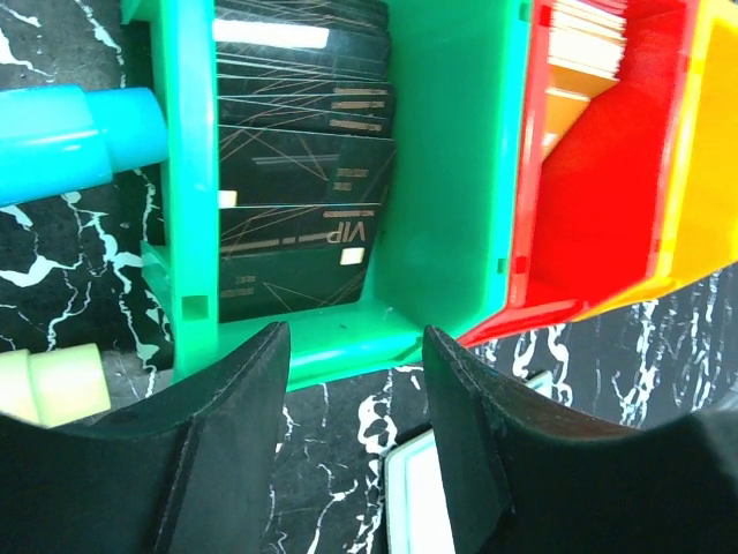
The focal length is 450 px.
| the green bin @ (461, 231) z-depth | 18 cm. |
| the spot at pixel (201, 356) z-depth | 12 cm. |
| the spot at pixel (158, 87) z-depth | 15 cm. |
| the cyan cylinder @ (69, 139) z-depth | 14 cm. |
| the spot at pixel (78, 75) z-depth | 15 cm. |
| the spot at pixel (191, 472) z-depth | 6 cm. |
